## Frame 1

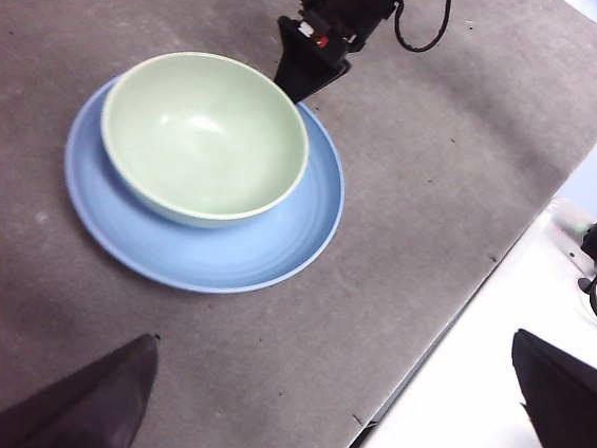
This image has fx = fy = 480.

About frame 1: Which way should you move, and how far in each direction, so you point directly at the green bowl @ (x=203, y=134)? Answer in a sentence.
11.9 centimetres left and 0.1 centimetres up should do it.
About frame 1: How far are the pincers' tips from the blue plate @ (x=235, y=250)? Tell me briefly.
About 28.1 centimetres from the blue plate @ (x=235, y=250).
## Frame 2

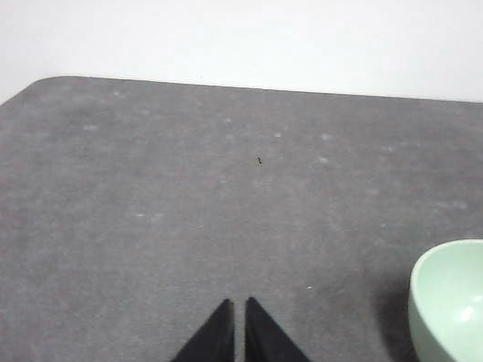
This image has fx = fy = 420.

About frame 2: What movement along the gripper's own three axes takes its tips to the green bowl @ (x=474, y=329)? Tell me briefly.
15.0 centimetres right, 9.6 centimetres down and 12.2 centimetres forward.
